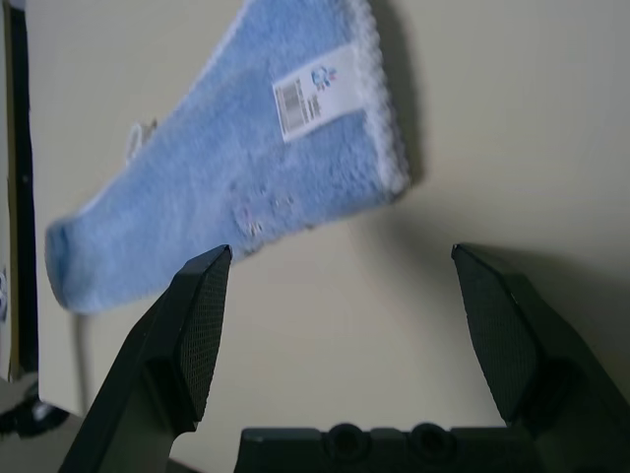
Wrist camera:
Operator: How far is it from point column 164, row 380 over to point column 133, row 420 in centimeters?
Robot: 1.1 centimeters
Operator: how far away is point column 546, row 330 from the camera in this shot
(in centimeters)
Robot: 7.8 centimeters
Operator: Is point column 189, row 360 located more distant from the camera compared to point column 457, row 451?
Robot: yes
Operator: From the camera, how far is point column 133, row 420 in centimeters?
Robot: 6.8 centimeters
